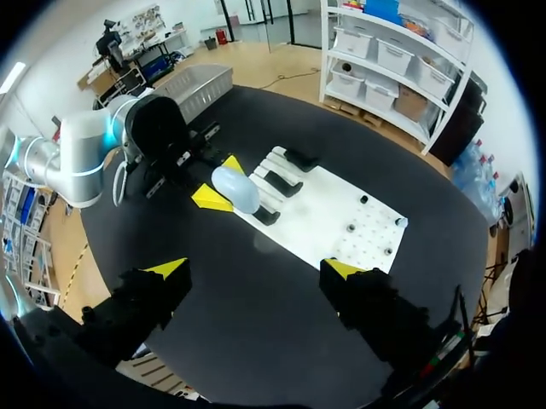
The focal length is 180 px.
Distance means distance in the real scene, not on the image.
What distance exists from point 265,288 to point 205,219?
15.8cm

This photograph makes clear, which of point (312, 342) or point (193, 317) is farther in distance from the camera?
point (193, 317)

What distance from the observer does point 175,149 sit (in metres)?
0.197

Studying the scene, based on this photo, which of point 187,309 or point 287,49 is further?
point 287,49

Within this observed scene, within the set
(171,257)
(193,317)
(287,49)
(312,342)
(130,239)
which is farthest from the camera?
(287,49)

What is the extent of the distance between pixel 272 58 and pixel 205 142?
2.845 m

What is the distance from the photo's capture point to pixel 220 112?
443mm

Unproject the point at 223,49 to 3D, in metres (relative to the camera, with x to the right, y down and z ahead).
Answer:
(-0.771, -3.019, 2.660)

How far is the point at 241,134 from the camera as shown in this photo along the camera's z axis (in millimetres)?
392

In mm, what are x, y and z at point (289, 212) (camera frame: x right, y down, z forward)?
(44, 22, 290)

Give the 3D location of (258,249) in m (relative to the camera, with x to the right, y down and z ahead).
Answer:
(-0.006, 0.079, 0.276)

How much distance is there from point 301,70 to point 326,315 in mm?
2512

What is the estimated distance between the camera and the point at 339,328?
202 mm

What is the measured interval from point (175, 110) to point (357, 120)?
65.03 inches

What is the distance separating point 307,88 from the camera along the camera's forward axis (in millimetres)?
1657

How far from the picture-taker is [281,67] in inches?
76.46

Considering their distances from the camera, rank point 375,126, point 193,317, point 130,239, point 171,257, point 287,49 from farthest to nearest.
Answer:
point 287,49 > point 375,126 > point 130,239 > point 171,257 > point 193,317

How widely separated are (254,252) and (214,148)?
0.167 metres

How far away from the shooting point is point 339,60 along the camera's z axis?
106.2 cm

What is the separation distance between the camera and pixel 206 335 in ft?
0.721

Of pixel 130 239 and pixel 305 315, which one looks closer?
pixel 305 315

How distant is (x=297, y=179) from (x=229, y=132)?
0.664 ft

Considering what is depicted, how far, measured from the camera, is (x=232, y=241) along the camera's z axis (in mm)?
287
